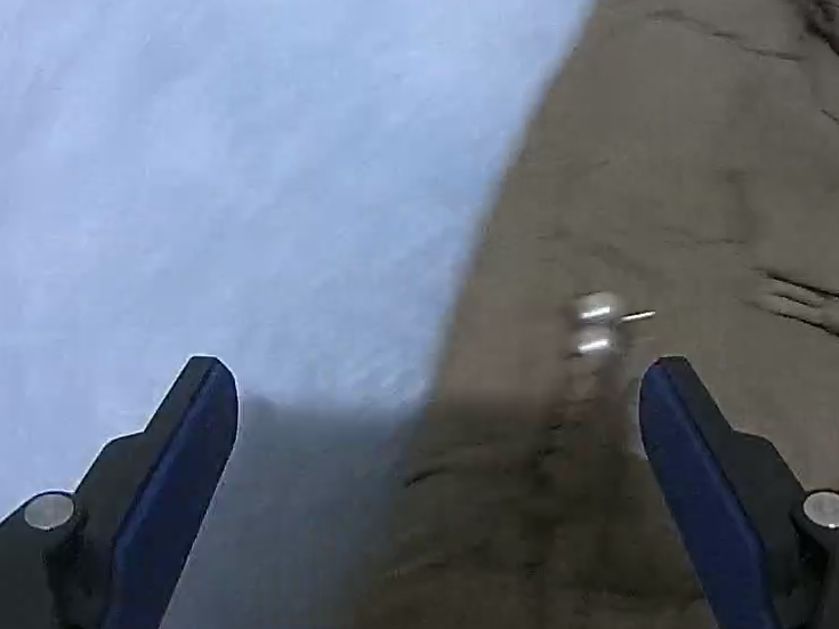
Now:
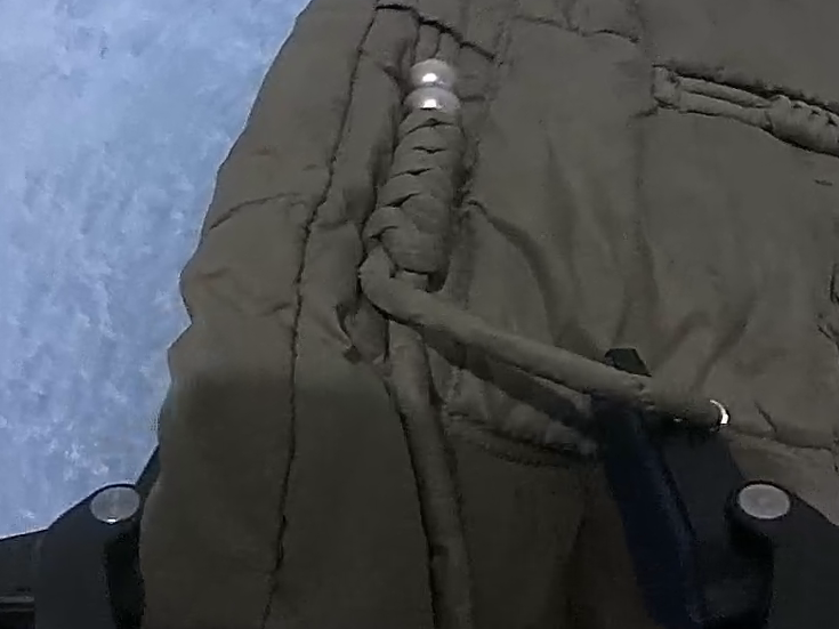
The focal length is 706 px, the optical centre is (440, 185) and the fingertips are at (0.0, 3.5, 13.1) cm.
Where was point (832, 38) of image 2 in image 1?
out of view
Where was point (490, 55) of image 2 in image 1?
[632, 269]
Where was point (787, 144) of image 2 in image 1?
[831, 336]
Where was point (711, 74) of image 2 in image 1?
[788, 276]
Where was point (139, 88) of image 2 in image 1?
[326, 248]
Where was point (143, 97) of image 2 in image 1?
[332, 260]
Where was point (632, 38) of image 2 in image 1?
[734, 241]
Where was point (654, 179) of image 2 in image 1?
[748, 374]
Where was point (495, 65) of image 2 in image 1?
[635, 280]
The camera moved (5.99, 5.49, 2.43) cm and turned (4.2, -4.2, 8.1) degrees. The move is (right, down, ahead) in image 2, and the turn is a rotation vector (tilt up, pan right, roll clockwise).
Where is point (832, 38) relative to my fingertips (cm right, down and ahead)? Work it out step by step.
In image 1: out of view, so can't triangulate
Estimated depth ≈ 19.4 cm
Right of the camera ≈ 12.4 cm
Down from the camera ≈ -4.6 cm
Offset = (right, down, depth) - fingertips = (12.4, -4.6, 19.4) - (0.0, 3.5, 13.1) = (12.4, -8.1, 6.3) cm
Between the fingers? no
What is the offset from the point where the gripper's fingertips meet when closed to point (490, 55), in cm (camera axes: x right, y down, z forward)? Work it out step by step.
In image 1: (632, 269)
Lens distortion: small
Corrected for the turn = (632, 269) rotated by (-4.2, 4.2, -8.1) degrees = (705, 292)
Disparity in y = 292 - 55 = 237 px
Pixels from centre = 292 - 185 = 107 px
Depth = (focal length * move down - pixels from centre * move ahead) / disparity = (706 * 5.49 - 107 * 2.43) / 237 = (3875.94 - 260.01) / 237 = 3615.93 / 237 = 15.3 cm
Right of the camera = (x - centre x) * depth / focal length = (490 - 440) * 15.3 / 706 = 1.1 cm
Down from the camera = (y - centre y) * depth / focal length = (55 - 185) * 15.3 / 706 = -2.8 cm
Offset = (right, down, depth) - fingertips = (1.1, -2.8, 15.3) - (0.0, 3.5, 13.1) = (1.1, -6.3, 2.2) cm
Between the fingers? no
